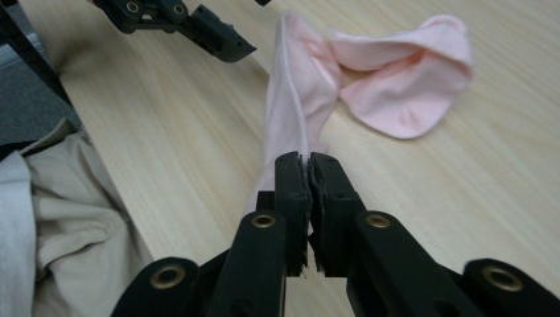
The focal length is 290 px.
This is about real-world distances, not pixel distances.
the point at x=354, y=64–the point at x=205, y=211 distance - 15.0 cm
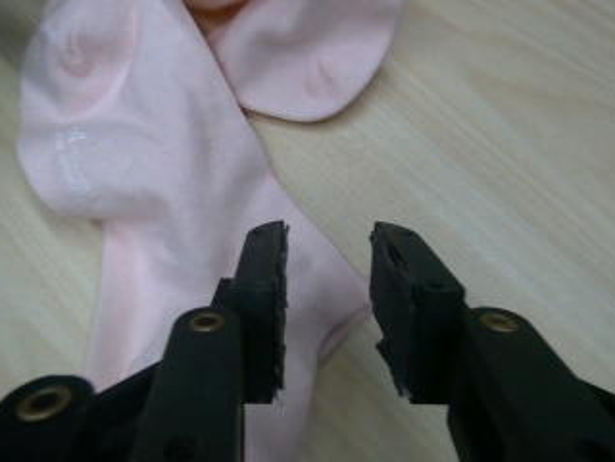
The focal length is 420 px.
the point at x=541, y=260–the sock at x=156, y=162 distance - 13.1 cm
